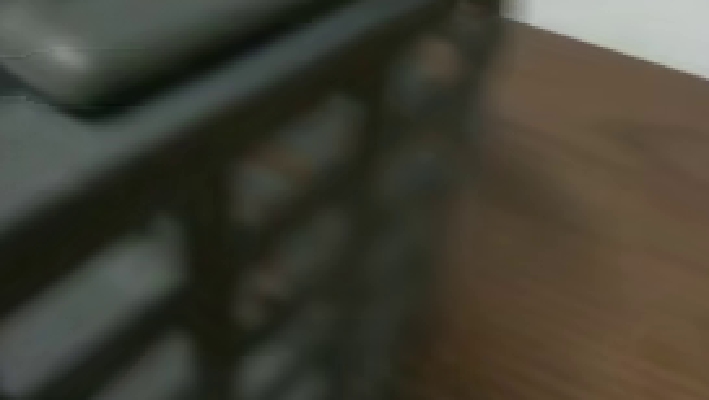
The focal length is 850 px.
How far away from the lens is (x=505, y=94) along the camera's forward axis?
0.55 meters

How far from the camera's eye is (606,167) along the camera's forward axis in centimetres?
50.2

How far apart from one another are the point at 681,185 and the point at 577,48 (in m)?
0.15

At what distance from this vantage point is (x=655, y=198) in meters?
0.48

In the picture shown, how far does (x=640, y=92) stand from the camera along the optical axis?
1.852 feet

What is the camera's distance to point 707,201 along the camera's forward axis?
48.4cm

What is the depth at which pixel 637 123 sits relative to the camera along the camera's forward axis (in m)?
0.54

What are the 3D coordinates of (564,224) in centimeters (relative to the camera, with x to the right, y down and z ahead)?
(11.8, 1.4, 46.3)

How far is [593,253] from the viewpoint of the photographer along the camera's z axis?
1.466ft

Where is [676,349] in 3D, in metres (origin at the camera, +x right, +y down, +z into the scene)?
(0.158, 0.074, 0.400)

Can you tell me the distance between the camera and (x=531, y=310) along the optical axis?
41.7 cm

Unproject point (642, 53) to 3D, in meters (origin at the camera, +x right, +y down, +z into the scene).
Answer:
(0.213, -0.108, 0.596)

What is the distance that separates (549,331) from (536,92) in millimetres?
205

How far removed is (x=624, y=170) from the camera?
501 mm
